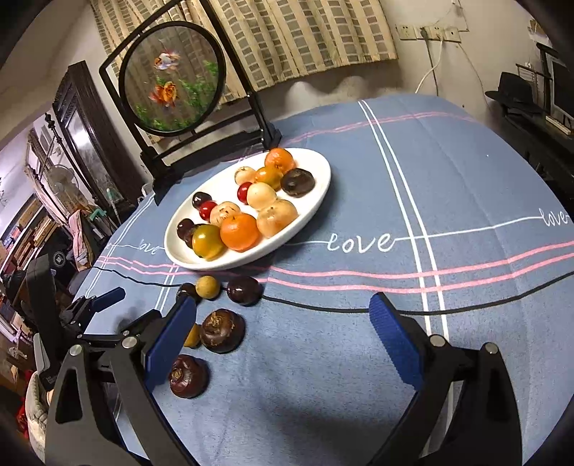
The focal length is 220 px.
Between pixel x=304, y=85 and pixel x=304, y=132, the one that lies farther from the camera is pixel x=304, y=85.
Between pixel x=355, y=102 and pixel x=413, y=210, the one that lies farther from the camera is pixel x=355, y=102.
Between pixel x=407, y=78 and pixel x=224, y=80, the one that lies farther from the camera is pixel x=407, y=78.
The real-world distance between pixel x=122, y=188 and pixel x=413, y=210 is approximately 173.6 cm.
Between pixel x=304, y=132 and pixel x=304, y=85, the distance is 64.2 cm.
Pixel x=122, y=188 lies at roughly 127.3 cm from the camera.
